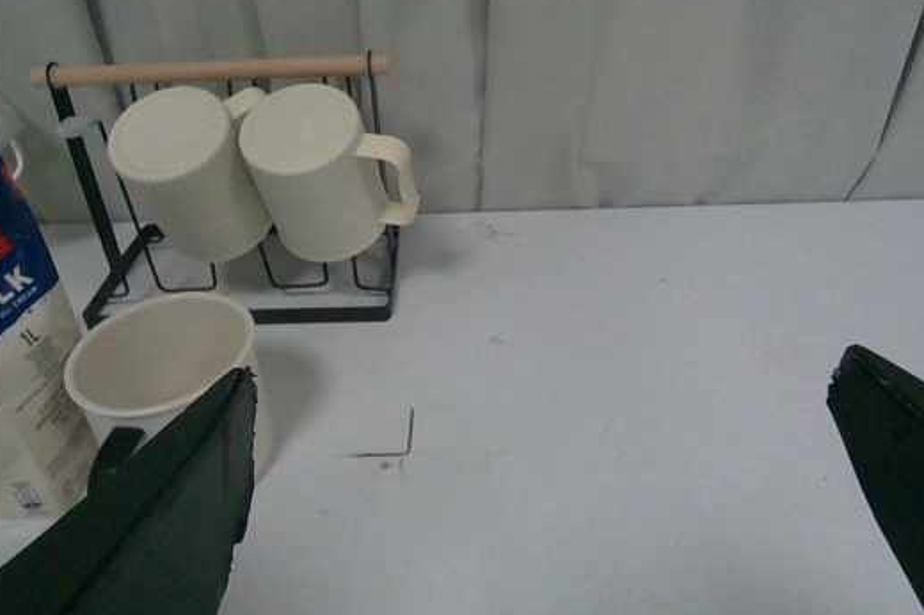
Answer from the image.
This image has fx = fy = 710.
- Is it a move to the right to line the TCP up with the cup at (175,151)? Answer yes or no.
- no
- gripper pushed 170 millimeters where it points... still short of the cup at (175,151)? Answer yes or no.
- yes
